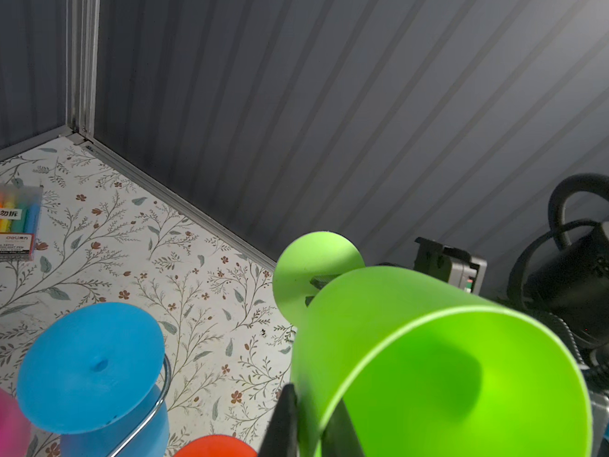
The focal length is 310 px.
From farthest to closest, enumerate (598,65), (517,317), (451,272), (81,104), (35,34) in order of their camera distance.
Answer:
(81,104), (35,34), (598,65), (451,272), (517,317)

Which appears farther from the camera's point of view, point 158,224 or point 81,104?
point 81,104

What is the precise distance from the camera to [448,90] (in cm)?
47.9

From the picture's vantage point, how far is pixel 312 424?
77 millimetres

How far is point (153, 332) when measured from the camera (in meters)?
0.216

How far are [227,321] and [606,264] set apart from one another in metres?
0.546

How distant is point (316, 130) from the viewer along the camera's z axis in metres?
0.578

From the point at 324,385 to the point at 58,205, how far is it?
0.678 meters

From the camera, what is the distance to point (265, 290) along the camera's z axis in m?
0.680

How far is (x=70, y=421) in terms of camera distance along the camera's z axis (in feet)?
0.568

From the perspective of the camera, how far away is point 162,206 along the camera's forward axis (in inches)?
26.81

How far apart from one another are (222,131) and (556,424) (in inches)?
25.30

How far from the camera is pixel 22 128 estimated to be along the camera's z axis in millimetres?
623

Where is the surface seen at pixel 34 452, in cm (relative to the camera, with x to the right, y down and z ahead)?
(-32.6, 25.2, 38.5)

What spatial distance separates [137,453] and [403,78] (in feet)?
1.774

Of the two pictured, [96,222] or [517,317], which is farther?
[96,222]

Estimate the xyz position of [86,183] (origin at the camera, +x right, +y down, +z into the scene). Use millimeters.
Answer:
(-437, -85, 629)
